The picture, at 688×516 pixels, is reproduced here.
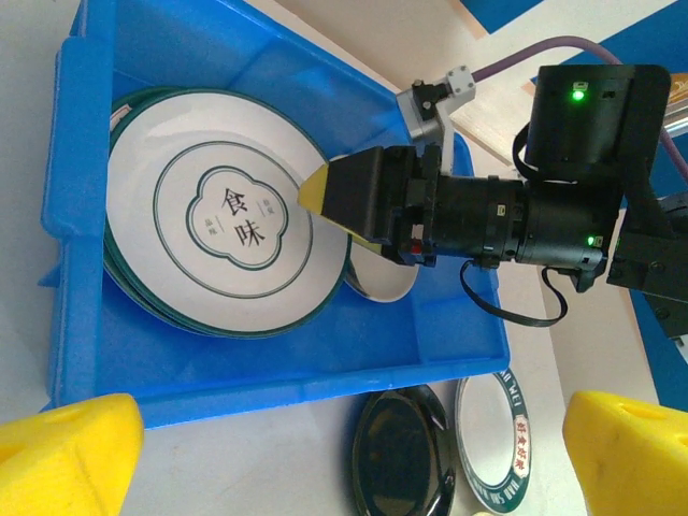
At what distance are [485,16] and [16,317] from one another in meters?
0.541

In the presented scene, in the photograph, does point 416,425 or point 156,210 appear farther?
point 416,425

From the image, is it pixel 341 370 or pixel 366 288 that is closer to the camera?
pixel 341 370

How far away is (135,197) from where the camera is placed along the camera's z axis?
0.255m

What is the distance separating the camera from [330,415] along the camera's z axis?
34.9 centimetres

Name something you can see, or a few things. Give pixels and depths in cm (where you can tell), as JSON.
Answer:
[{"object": "blue plastic bin", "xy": [270, 376]}, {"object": "cream plate", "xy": [382, 282], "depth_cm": 42.2}]

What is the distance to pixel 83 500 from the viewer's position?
0.076 meters

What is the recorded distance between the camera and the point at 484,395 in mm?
520

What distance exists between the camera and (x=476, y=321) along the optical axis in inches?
16.17

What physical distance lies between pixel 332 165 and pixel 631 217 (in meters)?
0.175

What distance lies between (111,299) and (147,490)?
0.368ft

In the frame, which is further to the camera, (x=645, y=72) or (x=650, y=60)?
(x=650, y=60)

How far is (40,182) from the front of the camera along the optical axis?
24.2 centimetres

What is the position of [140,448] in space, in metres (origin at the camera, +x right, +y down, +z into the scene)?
(-0.047, 0.044, 0.096)

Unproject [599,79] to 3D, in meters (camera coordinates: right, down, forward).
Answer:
(0.134, -0.094, 0.220)

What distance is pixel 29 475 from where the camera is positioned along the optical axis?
0.209ft

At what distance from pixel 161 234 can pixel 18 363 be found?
0.325 feet

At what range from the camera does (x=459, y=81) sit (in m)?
0.282
